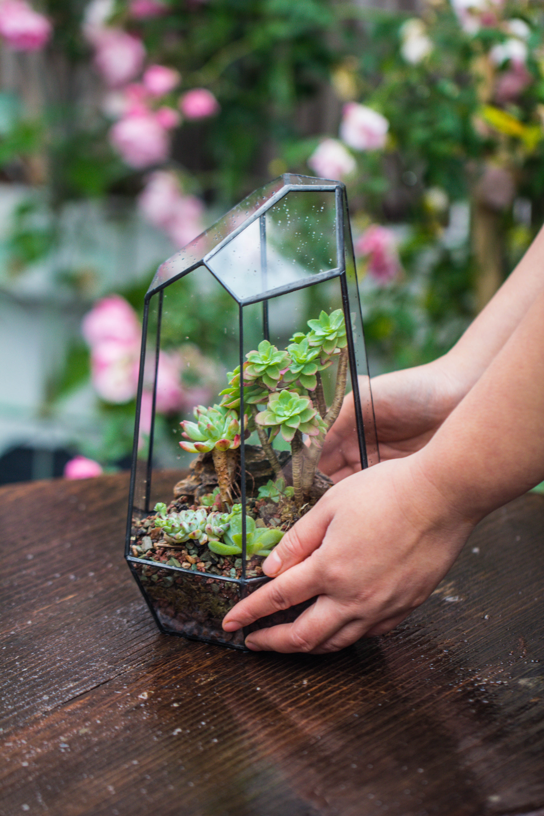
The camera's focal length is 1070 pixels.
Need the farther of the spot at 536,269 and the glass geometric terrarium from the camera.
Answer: the spot at 536,269
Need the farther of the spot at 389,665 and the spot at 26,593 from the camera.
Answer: the spot at 26,593
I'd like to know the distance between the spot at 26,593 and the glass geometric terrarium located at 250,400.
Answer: 22.3 cm
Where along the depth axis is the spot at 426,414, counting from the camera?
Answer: 80.7 cm
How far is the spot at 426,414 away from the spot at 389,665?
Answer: 22.9 cm
